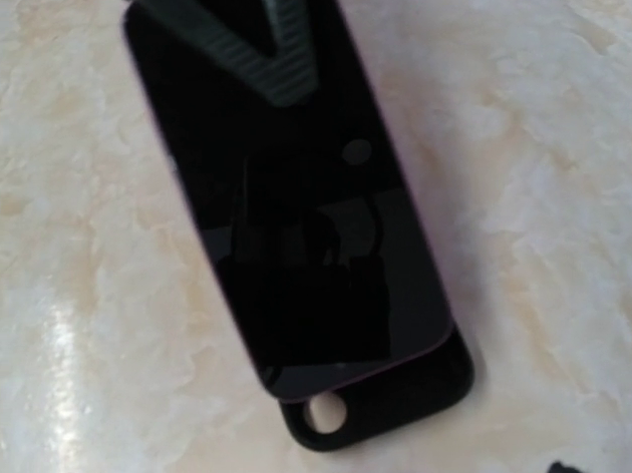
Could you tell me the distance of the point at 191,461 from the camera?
185 millimetres

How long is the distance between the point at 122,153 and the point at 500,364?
0.692ft

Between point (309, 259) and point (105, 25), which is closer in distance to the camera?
point (309, 259)

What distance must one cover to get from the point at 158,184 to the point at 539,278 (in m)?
0.188

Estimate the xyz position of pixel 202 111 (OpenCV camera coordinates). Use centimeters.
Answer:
(-3.6, -3.9, 15.6)

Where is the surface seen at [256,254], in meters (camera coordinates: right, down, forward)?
(-0.019, 0.006, 0.164)

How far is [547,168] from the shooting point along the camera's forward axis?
0.822 ft

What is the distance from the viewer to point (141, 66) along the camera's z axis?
15.3 centimetres

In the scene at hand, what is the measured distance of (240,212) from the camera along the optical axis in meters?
0.162

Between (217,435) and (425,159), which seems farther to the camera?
(425,159)

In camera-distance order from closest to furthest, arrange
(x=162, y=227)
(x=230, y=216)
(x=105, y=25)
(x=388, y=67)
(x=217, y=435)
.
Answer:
(x=230, y=216) < (x=217, y=435) < (x=162, y=227) < (x=388, y=67) < (x=105, y=25)

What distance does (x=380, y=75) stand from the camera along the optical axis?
0.931ft

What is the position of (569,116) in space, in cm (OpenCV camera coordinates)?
(14.3, -6.8, 26.8)

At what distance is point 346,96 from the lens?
159 millimetres

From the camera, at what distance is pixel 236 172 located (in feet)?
0.525

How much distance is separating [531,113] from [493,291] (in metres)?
0.114

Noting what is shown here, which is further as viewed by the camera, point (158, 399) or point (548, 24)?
point (548, 24)

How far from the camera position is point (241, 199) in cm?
16.1

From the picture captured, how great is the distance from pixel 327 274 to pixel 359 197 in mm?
27

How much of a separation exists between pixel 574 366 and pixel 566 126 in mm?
136

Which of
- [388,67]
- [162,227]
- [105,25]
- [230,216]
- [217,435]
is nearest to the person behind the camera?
[230,216]

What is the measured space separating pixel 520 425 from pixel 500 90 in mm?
183

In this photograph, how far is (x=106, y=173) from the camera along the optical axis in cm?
25.3
